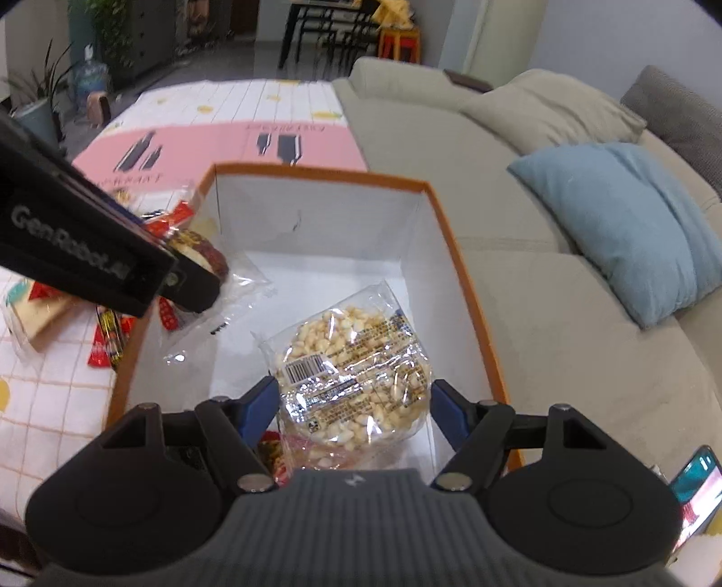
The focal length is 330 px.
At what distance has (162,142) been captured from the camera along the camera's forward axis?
54.3 centimetres

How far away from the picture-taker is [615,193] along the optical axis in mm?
444

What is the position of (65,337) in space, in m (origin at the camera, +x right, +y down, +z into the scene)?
(-0.308, 0.034, 0.259)

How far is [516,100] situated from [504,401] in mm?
948

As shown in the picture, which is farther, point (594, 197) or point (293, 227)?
point (594, 197)

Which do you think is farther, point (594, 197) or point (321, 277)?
point (594, 197)

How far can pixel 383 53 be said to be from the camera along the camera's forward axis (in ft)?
7.44

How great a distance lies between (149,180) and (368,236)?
1.257ft

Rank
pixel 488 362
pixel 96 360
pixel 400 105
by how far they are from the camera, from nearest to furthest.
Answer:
1. pixel 488 362
2. pixel 96 360
3. pixel 400 105

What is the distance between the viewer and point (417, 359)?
0.15 m

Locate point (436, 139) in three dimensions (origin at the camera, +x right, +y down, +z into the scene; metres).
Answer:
(0.187, -0.385, 0.705)

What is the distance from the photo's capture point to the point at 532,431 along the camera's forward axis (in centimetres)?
8.1

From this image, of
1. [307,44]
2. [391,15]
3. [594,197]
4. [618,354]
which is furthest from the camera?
[307,44]

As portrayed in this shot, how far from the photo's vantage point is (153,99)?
736 mm

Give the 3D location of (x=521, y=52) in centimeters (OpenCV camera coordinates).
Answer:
(132.8, -201.5, 188.7)

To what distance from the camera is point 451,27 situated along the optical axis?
5.847 feet

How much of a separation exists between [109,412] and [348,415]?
4.73 inches

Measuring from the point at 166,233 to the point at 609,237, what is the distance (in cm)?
57.2

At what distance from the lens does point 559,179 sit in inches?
20.15

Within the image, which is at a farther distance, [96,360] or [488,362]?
[96,360]

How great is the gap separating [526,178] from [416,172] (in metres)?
0.23

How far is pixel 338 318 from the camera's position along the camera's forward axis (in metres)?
0.16

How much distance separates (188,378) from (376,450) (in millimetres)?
194
